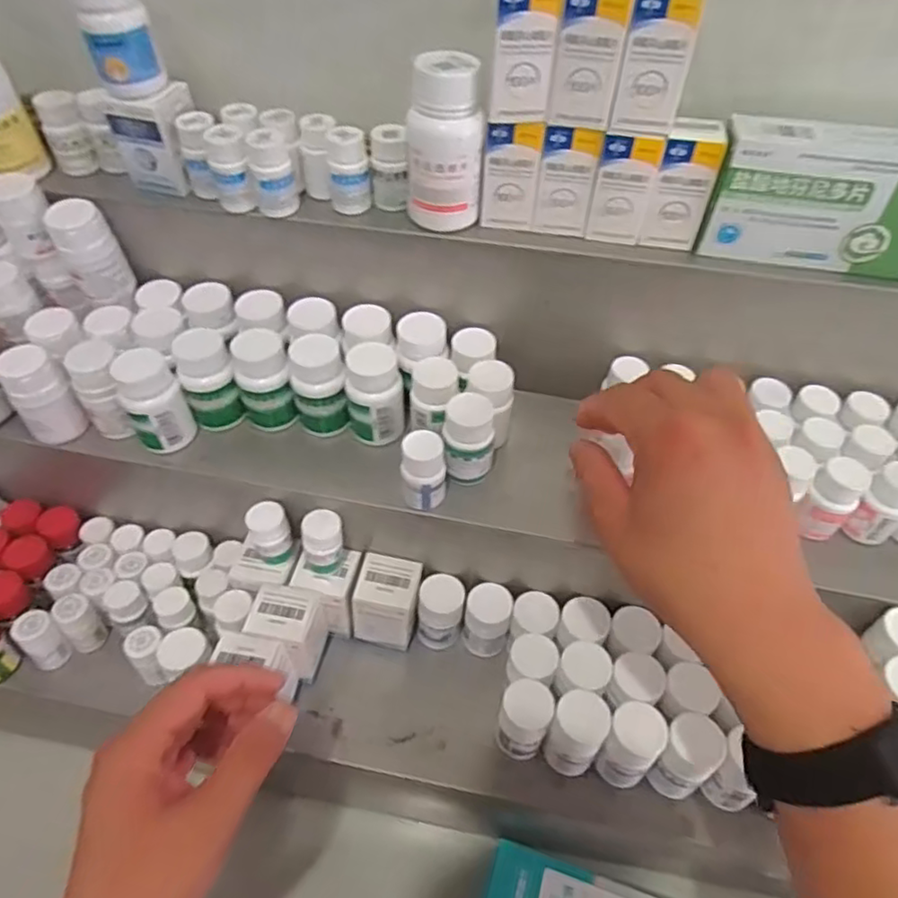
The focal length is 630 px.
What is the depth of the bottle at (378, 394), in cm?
43.5
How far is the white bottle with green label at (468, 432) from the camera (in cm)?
41.1
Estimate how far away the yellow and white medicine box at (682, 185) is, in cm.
37.3
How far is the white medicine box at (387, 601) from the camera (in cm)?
46.7
